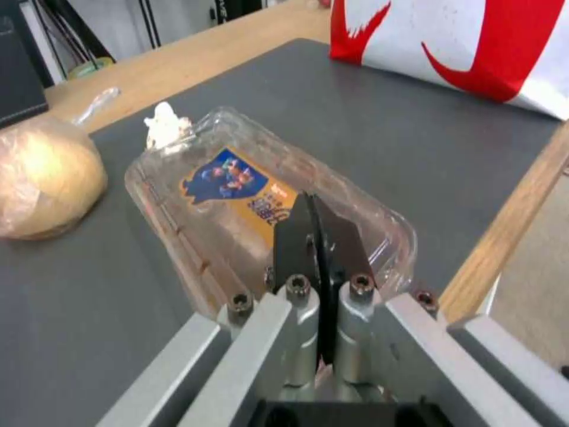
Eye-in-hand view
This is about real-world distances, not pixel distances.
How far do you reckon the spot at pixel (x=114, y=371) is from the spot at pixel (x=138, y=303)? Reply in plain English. The distance of the spot at pixel (x=114, y=371) from the spot at pixel (x=138, y=303) is about 3.6 cm.
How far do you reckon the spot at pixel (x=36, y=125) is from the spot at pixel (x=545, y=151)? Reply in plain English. The distance of the spot at pixel (x=36, y=125) from the spot at pixel (x=545, y=151) is about 42.6 cm.
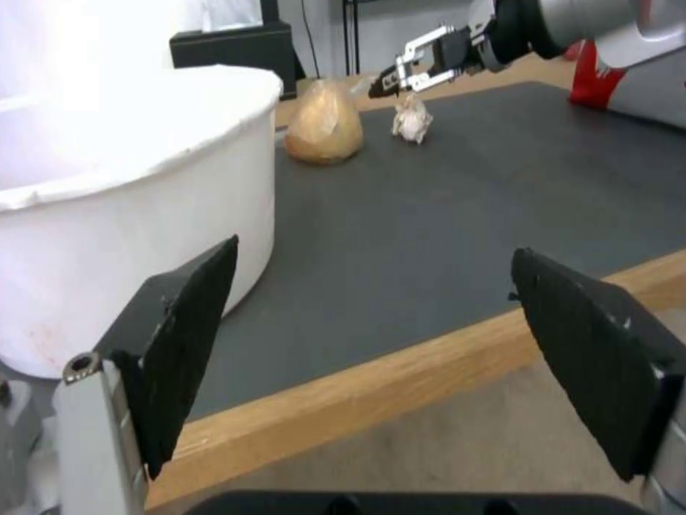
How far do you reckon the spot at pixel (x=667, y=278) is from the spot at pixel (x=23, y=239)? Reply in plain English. The distance of the spot at pixel (x=667, y=278) from the spot at pixel (x=23, y=239) is about 35.3 cm.
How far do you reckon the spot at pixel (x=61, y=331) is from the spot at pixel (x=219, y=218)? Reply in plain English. The distance of the spot at pixel (x=61, y=331) from the spot at pixel (x=219, y=218) is about 8.9 cm.
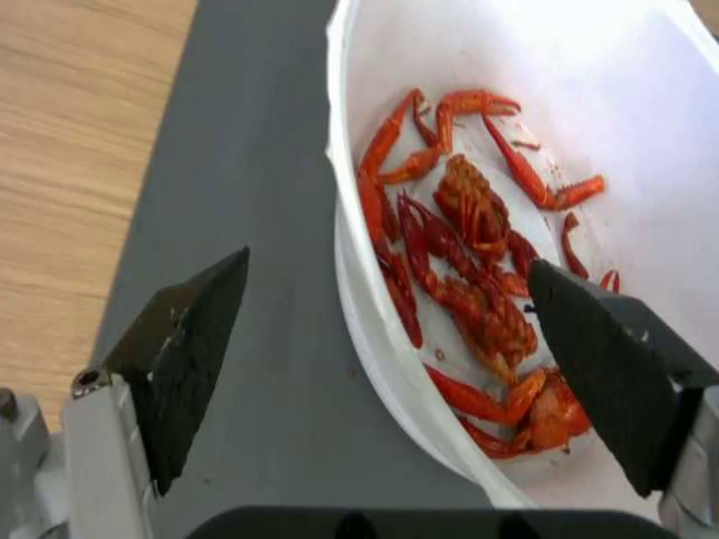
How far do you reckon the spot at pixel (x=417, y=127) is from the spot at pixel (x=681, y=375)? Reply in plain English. The distance of the spot at pixel (x=417, y=127) from the spot at pixel (x=681, y=375) is about 18.8 cm.
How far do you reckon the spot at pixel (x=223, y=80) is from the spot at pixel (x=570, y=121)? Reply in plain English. The distance of the spot at pixel (x=223, y=80) from the spot at pixel (x=570, y=121) is about 22.6 cm.
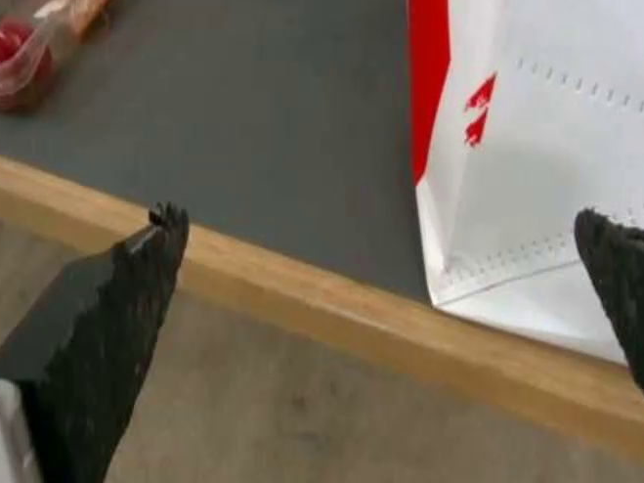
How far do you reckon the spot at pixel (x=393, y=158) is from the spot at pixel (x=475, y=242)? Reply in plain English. The distance of the spot at pixel (x=393, y=158) from the spot at pixel (x=475, y=242) is about 9.3 cm.
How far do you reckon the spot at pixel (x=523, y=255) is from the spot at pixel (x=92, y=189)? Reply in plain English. The distance of the spot at pixel (x=523, y=255) from the spot at pixel (x=92, y=189) is about 22.9 cm.
